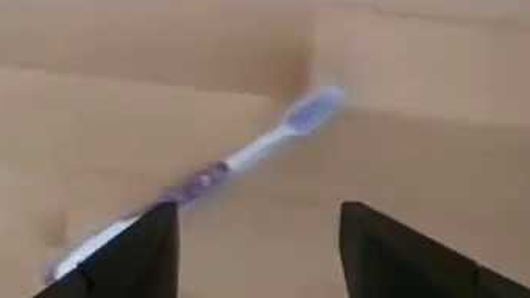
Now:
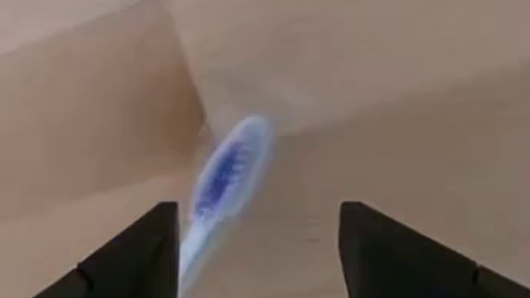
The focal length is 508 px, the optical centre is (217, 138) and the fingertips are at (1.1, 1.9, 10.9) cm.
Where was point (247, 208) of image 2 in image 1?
[312, 135]
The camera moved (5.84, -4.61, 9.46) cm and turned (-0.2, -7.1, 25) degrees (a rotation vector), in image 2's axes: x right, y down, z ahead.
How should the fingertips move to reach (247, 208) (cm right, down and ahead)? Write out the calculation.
Same point in image 1: (312, 135)
Lens distortion: small
Corrected for the turn = (312, 135) rotated by (0.2, 7.1, -25) degrees = (366, 78)
Disparity in y = 78 − 208 = -130 px
Pixels from centre = 78 − 138 = -60 px
Depth = (focal length × move down − pixels from centre × move ahead) / disparity = (508 × (-4.61) − (-60) × 9.46) / (-130) = (-2341.88 − (-567.6)) / (-130) = -1774.28 / (-130) = 13.6 cm
Right of the camera = (x − centre x) × depth / focal length = (247 − 217) × 13.6 / 508 = 0.8 cm
Down from the camera = (y − centre y) × depth / focal length = (208 − 138) × 13.6 / 508 = 1.9 cm
Offset = (right, down, depth) − fingertips = (0.8, 1.9, 13.6) − (1.1, 1.9, 10.9) = (-0.3, 0.0, 2.7) cm
Between the fingers? no
